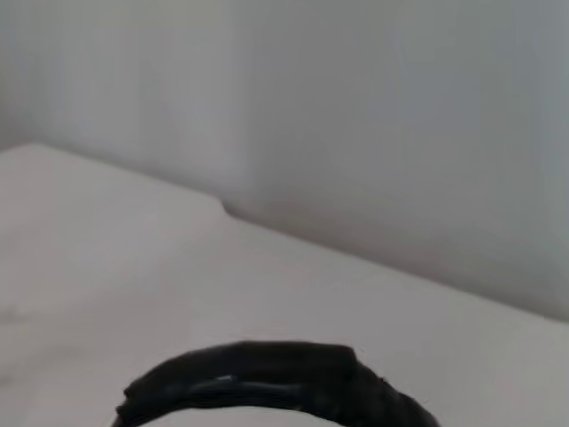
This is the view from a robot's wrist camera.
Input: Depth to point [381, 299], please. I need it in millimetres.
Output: 443 mm.
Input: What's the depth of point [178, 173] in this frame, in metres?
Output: 0.682 m.
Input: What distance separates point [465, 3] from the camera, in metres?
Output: 0.397 m.
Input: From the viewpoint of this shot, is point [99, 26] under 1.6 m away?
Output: Yes.
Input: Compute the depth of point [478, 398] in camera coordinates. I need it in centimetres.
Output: 34.6 cm.
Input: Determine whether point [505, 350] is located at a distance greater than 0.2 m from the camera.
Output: Yes.
